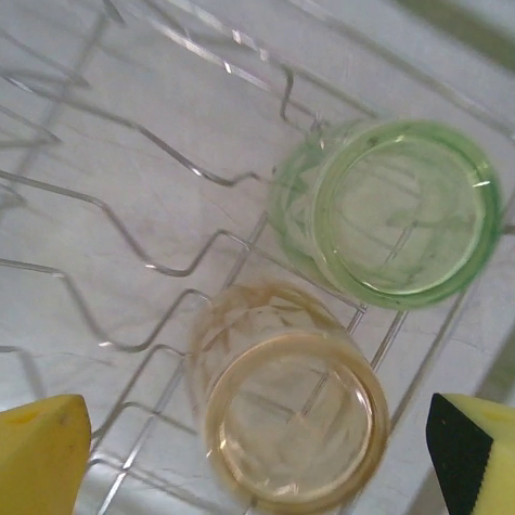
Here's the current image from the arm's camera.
(1) how much distance between gripper fingers and the dish rack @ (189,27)
(A) 98 mm
(B) 203 mm
Solution: (B) 203 mm
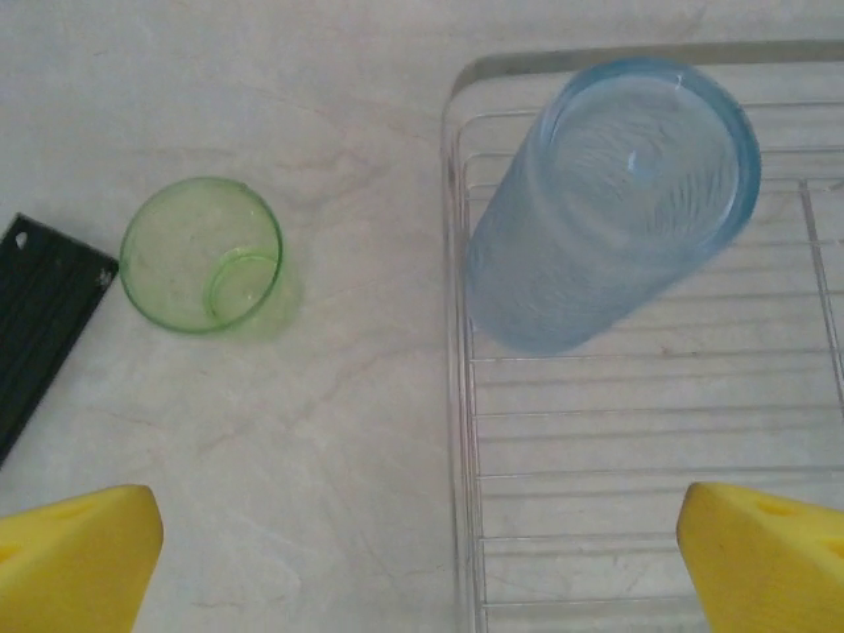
(2) how much distance between gripper fingers and the translucent green cup
(A) 174 mm
(B) 264 mm
Solution: (B) 264 mm
